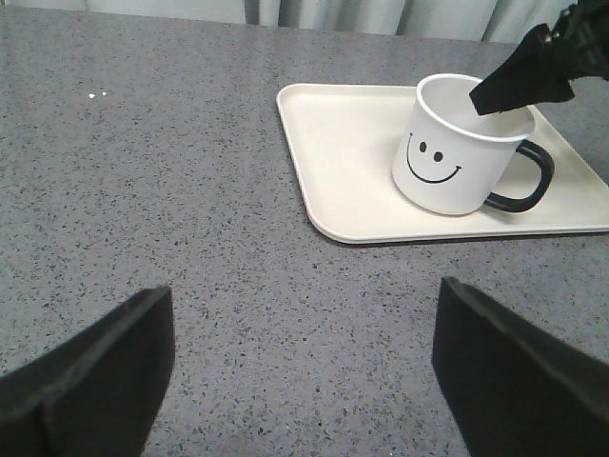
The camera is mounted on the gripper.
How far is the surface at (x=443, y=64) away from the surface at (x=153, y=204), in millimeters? 434 mm
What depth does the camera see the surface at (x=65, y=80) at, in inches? 17.8 in
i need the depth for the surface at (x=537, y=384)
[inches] 3.0 in
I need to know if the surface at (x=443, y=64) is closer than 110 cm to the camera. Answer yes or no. yes
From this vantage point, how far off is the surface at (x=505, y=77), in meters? 0.343 m
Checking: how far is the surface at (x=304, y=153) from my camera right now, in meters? 0.431 m
